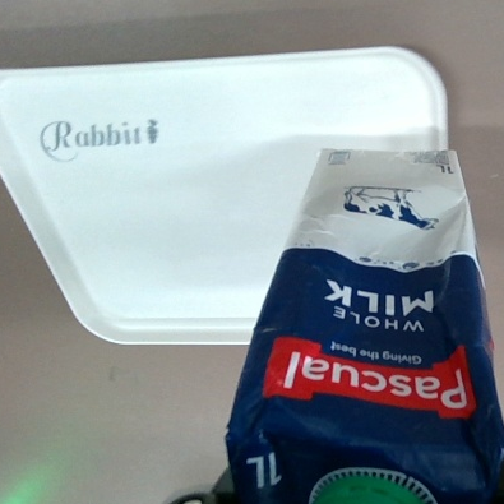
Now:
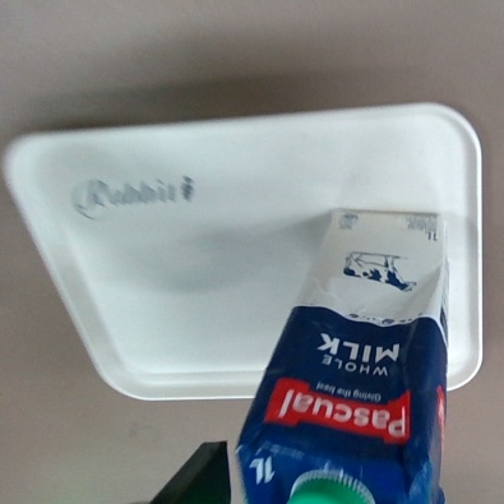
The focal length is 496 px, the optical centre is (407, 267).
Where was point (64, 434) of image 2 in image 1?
[44, 377]
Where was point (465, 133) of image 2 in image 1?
[430, 78]
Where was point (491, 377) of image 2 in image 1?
hidden
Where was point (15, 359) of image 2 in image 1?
out of view
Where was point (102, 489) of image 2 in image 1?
[85, 430]
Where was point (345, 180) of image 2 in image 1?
[310, 125]
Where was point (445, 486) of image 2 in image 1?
hidden
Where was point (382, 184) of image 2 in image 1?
[347, 129]
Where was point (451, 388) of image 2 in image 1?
hidden
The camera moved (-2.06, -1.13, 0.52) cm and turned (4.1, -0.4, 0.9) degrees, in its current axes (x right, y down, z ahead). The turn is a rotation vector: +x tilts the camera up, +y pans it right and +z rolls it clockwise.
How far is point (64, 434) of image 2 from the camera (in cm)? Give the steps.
In image 1: (44, 377)
Lens distortion: too large to triangulate
Estimated depth ≈ 44.2 cm
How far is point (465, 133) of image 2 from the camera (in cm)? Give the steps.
In image 1: (430, 78)
Lens distortion: small
With the camera's turn undone = (430, 78) rotated by (-4.1, 0.4, -0.9) degrees = (430, 117)
Disparity in x = 430 - 465 = -35 px
Pixels from centre = 430 - 407 = 23 px
Depth = (focal length · move right - pixels from centre · move ahead) / disparity = (496 · (-2.06) - 23 · 0.52) / (-35) = (-1021.76 - 11.96) / (-35) = -1033.72 / (-35) = 29.5 cm
